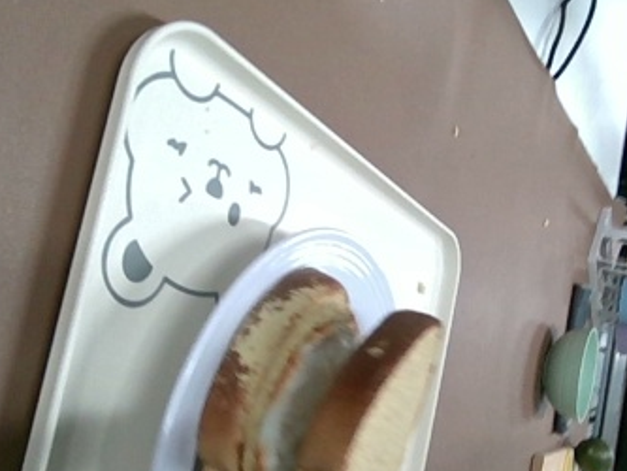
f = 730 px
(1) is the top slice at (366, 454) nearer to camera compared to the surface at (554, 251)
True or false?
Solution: True.
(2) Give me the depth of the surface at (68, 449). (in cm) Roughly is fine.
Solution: 27 centimeters.
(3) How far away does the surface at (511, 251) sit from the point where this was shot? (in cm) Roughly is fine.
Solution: 77 centimeters.
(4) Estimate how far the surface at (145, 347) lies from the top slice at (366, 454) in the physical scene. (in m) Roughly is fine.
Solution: 0.10 meters.
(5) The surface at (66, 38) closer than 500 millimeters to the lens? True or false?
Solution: True.
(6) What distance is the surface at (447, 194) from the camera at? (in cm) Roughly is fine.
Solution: 59 centimeters.
